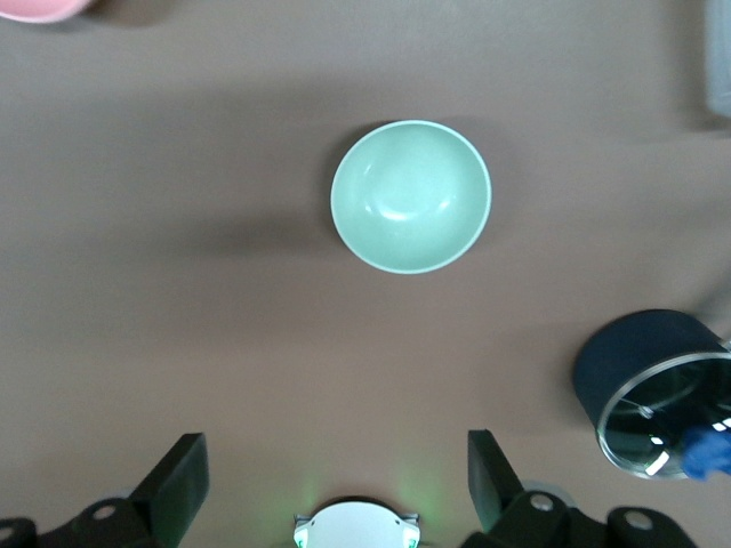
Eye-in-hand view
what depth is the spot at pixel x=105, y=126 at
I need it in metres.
Approx. 0.40 m.
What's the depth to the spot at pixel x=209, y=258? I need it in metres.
Approx. 0.46 m.
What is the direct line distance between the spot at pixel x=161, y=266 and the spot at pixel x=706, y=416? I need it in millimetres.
Approx. 568 mm.
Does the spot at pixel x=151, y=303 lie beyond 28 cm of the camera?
Yes.
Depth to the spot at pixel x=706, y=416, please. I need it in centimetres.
Approx. 43 cm.
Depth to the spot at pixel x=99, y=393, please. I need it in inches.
Approx. 22 in.
